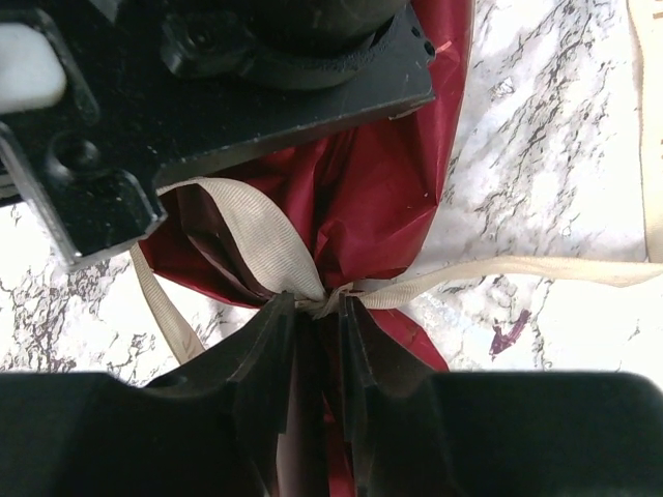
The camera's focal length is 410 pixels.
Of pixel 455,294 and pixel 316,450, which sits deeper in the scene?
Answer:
pixel 455,294
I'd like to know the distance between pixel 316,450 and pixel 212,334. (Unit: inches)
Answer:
3.4
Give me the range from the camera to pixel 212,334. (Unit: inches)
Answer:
7.6
